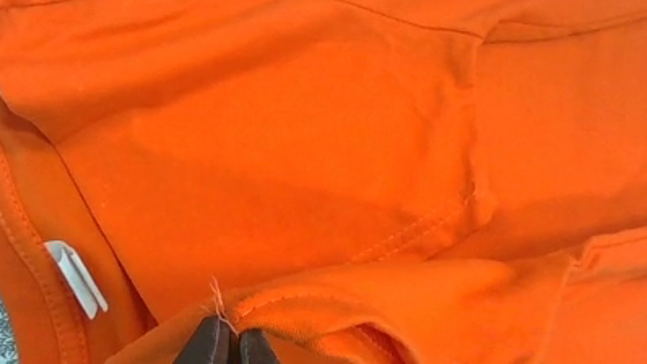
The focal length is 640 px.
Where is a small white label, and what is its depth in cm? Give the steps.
Location: (73, 270)
Opposite edges: (56, 240), (97, 310)
Apparent size = √((97 - 56)² + (310 - 240)²) = 81 px
True size ≈ 3.1 cm
Distance = focal length × true size / apparent size = 640 × 3.1 / 81 = 24.5 cm
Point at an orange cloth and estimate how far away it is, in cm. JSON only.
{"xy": [441, 111], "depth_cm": 27.5}
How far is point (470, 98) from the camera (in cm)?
27.7
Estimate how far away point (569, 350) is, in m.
0.277
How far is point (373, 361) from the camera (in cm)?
17.9
